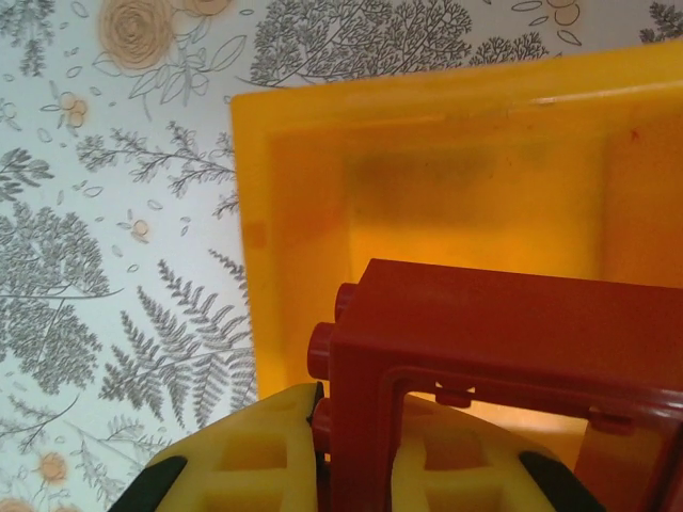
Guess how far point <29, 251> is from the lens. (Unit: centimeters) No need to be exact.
around 22cm
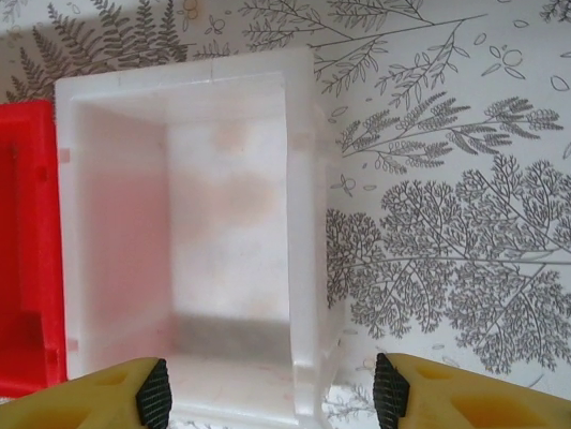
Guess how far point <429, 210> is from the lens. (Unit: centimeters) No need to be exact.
around 22cm
